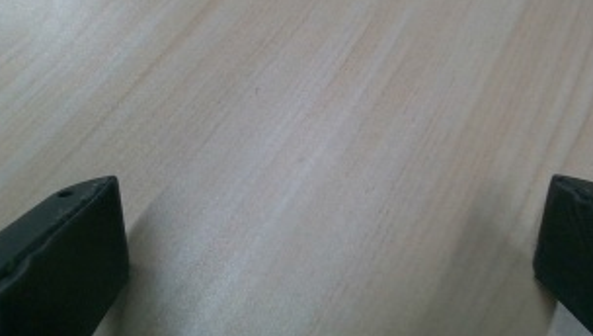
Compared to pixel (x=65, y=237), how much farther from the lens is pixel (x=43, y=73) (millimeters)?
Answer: About 57 mm
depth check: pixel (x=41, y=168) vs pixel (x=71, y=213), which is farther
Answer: Pixel (x=41, y=168)
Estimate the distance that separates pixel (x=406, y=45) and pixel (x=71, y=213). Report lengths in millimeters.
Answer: About 104 mm
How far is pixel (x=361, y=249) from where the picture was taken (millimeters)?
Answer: About 103 mm
